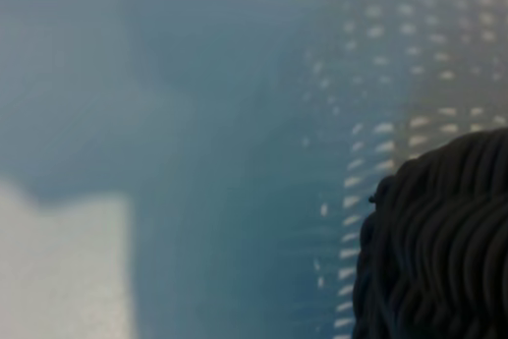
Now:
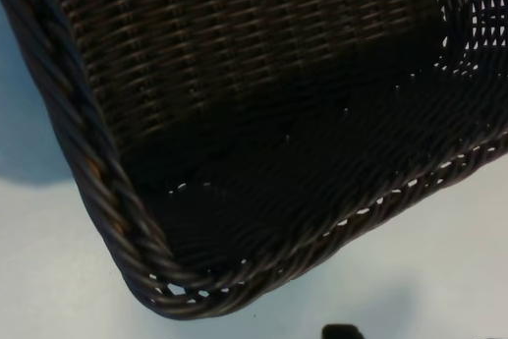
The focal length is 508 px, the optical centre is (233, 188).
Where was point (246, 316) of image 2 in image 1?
out of view
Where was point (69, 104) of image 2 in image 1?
moved
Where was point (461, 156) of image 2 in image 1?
out of view
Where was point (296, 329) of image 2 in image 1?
out of view
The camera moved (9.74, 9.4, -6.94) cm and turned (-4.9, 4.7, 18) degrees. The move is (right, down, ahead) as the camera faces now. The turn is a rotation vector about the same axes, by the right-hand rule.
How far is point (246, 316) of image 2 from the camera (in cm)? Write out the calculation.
In image 1: out of view, so can't triangulate
Estimated depth ≈ 21.9 cm
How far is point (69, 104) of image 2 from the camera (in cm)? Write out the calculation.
In image 1: it moved, so can't triangulate
Estimated depth ≈ 12.0 cm
